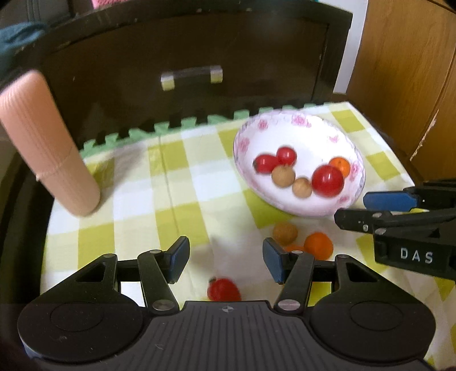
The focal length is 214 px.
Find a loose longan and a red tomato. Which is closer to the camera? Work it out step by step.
Loose longan: pixel (285, 233), depth ~ 22.0 cm
Red tomato: pixel (223, 290), depth ~ 18.0 cm
Comparison: 18.0 < 22.0
Closer: red tomato
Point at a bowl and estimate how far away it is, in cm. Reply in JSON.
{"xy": [313, 137], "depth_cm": 31.1}
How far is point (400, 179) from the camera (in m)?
0.28
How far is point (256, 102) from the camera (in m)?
0.35
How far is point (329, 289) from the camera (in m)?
0.20
